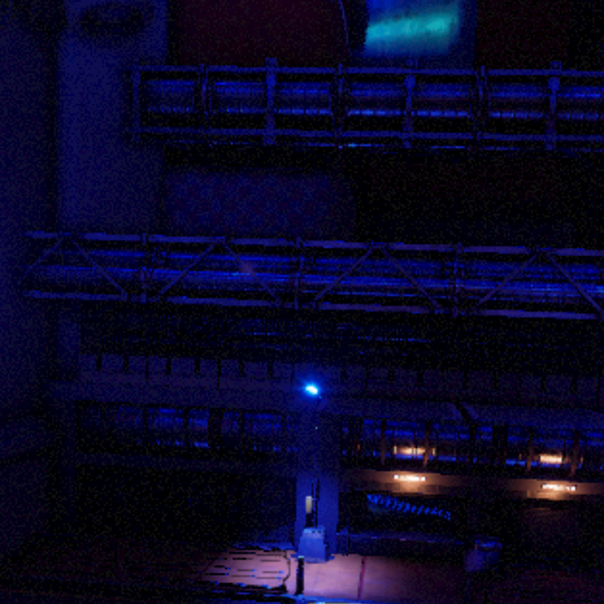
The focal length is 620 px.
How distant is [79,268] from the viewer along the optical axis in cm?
2105

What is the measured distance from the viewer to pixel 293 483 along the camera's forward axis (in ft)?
69.7

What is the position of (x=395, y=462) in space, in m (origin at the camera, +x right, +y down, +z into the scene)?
(3.46, 5.99, 21.78)

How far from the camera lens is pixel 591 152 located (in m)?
23.2

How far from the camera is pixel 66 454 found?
22.1 metres

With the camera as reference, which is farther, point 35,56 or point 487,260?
point 35,56

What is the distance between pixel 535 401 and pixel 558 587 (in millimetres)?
6031

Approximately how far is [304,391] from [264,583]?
6.45 m

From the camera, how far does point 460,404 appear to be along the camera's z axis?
736 inches

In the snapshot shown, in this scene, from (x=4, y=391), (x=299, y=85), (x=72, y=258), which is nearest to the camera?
(x=4, y=391)

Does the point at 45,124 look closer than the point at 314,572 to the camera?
No

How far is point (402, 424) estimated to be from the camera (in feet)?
68.6

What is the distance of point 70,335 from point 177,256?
5352 millimetres

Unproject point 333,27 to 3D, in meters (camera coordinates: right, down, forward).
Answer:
(1.41, -10.71, 26.72)

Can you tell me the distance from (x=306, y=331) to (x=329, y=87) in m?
8.89

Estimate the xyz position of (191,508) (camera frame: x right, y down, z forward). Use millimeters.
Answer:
(-3993, 7639, 21855)

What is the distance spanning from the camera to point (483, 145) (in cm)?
2359

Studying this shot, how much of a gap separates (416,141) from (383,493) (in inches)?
516

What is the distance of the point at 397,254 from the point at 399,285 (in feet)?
8.29

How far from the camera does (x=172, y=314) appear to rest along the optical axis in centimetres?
2342

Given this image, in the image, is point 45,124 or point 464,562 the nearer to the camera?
point 464,562

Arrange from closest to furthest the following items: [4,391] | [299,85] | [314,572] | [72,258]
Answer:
[314,572], [4,391], [72,258], [299,85]

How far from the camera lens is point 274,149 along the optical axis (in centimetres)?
2566
